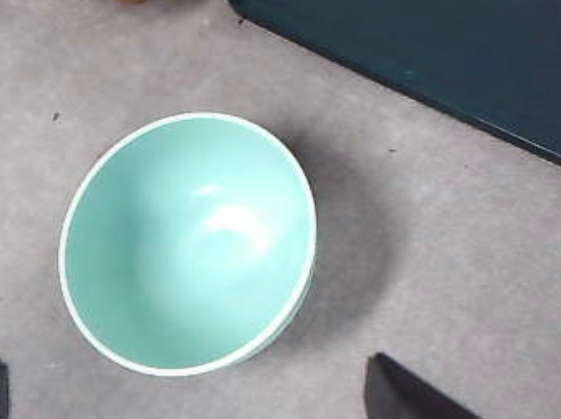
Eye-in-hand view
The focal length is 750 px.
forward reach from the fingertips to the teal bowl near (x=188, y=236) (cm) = 24.3
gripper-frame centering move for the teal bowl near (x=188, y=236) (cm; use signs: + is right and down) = [0.2, 8.2]
